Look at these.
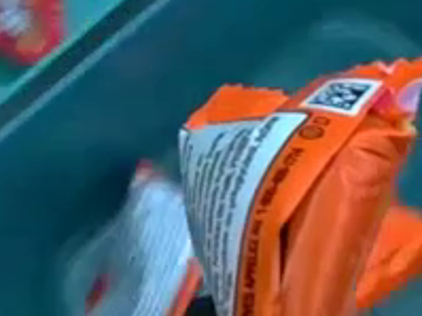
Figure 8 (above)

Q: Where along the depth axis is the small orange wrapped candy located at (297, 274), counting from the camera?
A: 0.076 m
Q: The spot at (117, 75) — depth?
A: 0.206 m
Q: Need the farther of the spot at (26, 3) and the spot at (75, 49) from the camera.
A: the spot at (26, 3)
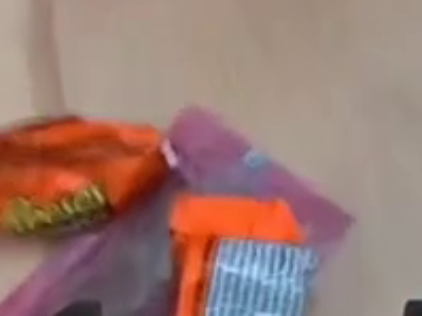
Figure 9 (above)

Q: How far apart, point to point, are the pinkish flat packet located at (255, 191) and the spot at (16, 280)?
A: 0.074 m
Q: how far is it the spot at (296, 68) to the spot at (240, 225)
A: 0.065 m
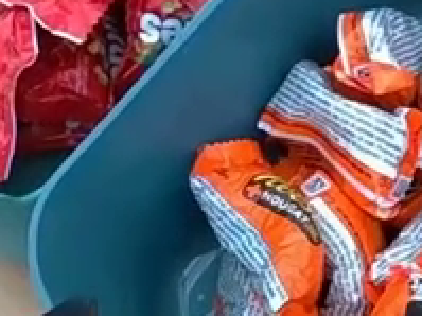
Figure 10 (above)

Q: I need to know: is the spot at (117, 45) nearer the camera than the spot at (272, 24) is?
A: no
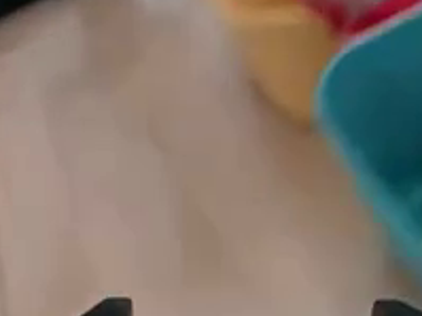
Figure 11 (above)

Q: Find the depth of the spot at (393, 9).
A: 0.356 m
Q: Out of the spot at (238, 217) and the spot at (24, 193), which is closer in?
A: the spot at (238, 217)
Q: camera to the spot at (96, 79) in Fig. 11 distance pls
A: 0.481 m
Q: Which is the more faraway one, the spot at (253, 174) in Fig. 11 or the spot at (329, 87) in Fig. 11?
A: the spot at (253, 174) in Fig. 11
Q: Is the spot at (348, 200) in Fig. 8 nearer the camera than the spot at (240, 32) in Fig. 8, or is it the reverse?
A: the spot at (348, 200) in Fig. 8
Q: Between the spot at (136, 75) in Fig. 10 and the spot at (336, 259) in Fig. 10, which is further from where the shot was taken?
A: the spot at (136, 75) in Fig. 10
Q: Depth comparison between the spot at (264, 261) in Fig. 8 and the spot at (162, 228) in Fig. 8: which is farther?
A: the spot at (162, 228) in Fig. 8
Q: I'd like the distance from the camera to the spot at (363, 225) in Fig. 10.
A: 0.217 m
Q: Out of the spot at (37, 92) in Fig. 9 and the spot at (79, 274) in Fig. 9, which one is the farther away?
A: the spot at (37, 92) in Fig. 9
